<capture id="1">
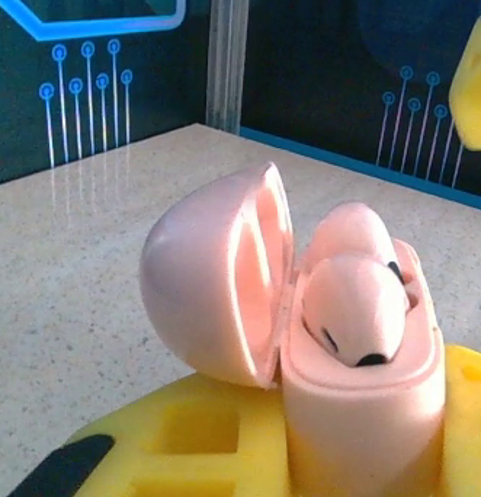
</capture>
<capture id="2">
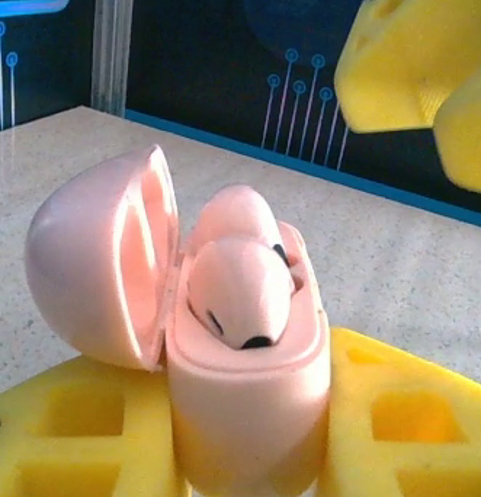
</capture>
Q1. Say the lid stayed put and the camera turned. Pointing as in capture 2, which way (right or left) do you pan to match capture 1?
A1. Left

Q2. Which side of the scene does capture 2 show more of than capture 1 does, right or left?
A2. Right

